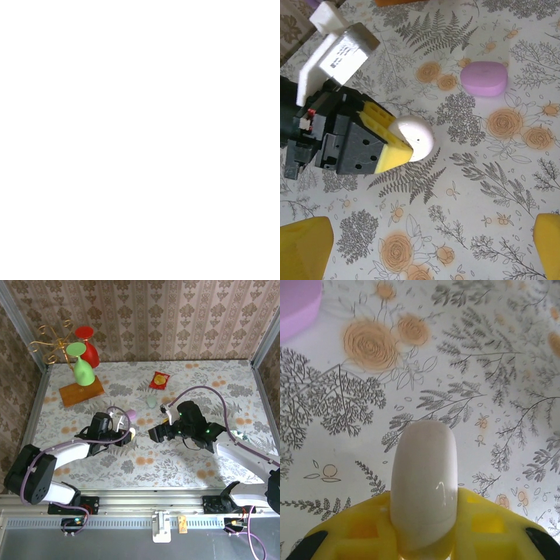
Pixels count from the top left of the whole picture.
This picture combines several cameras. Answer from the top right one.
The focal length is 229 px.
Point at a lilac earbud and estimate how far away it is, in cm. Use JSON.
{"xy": [484, 78], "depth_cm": 27.8}
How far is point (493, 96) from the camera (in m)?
0.293
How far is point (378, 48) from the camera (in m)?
0.423
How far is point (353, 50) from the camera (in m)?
0.161
